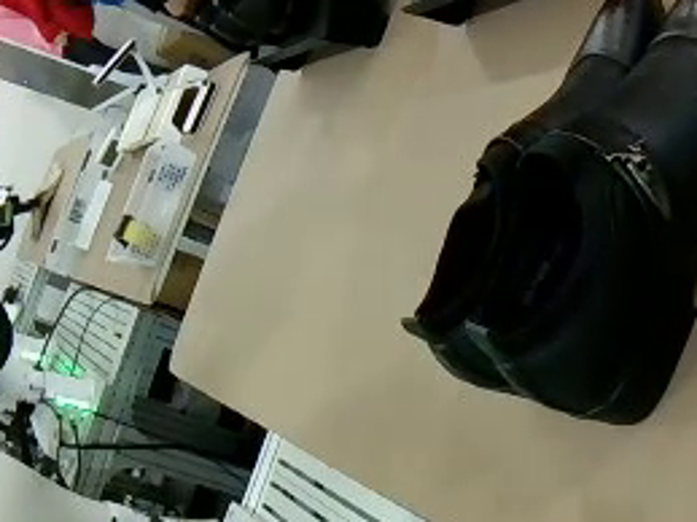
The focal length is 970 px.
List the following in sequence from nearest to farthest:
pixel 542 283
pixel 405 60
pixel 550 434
1. pixel 542 283
2. pixel 550 434
3. pixel 405 60

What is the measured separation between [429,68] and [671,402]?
1.600ft

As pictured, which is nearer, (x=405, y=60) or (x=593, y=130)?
(x=593, y=130)

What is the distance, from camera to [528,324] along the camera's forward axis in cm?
46.1

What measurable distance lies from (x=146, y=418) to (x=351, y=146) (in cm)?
137.4

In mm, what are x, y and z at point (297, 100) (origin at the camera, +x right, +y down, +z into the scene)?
(-64, -197, 1186)

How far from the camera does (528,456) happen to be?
557 millimetres

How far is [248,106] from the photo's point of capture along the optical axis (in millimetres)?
1987

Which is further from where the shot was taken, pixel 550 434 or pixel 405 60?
pixel 405 60

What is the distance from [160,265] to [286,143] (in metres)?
0.941

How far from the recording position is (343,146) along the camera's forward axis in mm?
990

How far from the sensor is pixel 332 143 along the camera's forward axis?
1024 mm

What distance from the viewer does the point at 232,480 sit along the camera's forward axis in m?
2.240

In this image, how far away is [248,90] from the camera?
1.979 metres

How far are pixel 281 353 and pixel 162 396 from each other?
4.402ft

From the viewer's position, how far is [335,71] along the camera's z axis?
1097 millimetres

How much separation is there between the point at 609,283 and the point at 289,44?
713mm

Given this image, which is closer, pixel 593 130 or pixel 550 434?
pixel 593 130

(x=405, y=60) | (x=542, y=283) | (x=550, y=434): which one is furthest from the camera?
(x=405, y=60)

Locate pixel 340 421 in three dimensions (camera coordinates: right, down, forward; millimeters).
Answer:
(-7, 129, 778)

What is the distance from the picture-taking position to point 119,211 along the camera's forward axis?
238.1 centimetres

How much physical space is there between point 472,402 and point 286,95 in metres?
0.684

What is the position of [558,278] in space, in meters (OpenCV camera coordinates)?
(0.101, 0.008, 0.460)
